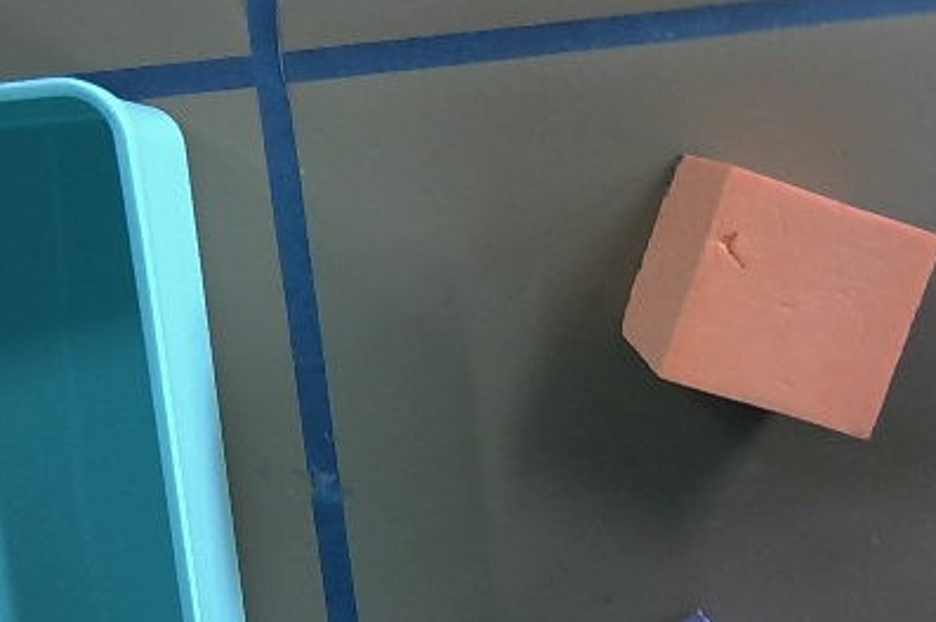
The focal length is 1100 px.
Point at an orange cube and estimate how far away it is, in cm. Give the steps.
Location: (776, 295)
Opposite edges: (647, 254), (903, 341)
Span in the image = √((903 − 647)² + (341 − 254)²) = 270 px
True span ≈ 7.8 cm
Depth = focal length × true span ÷ span in the image = 1100 × 7.8 ÷ 270 = 31.8 cm
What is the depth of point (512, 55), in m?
0.34
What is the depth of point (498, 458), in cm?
36.0
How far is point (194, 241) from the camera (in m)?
0.34
